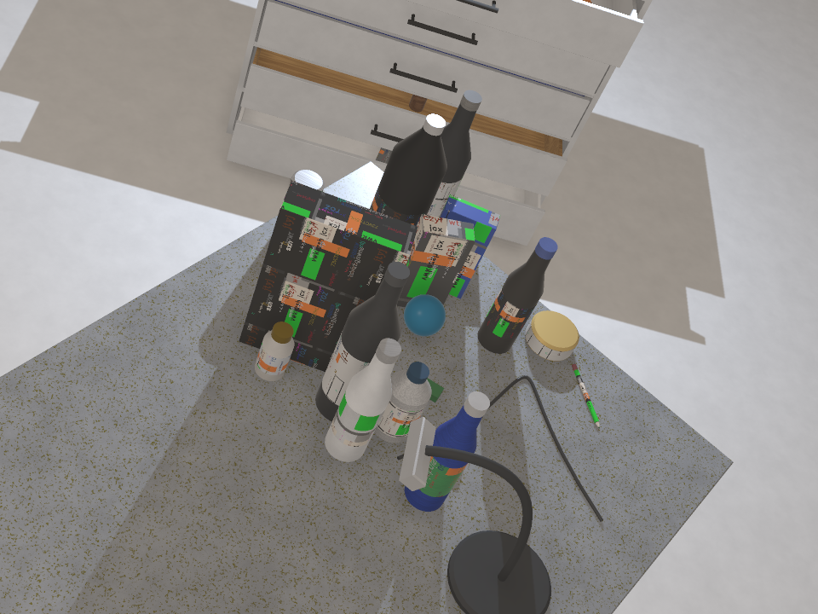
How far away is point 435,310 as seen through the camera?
5.928 ft

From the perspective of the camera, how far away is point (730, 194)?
11.327 feet

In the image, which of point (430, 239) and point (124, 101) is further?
point (124, 101)

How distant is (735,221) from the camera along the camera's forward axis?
3376mm

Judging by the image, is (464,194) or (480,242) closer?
(480,242)

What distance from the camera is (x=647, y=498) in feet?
5.824

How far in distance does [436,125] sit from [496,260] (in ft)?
4.207

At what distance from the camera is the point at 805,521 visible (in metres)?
2.705

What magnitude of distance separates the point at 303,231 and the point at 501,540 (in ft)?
1.679

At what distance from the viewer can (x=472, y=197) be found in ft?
9.516

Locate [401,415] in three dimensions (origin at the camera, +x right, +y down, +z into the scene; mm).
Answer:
(-10, 155, 1647)

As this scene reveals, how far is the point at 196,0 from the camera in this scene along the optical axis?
10.759 ft

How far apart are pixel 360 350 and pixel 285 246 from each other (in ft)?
0.572

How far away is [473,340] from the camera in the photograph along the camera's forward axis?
187.8 cm

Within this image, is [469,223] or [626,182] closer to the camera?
[469,223]

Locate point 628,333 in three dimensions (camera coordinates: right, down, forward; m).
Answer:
(0.556, 0.066, 2.935)

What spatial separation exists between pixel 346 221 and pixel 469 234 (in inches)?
11.31
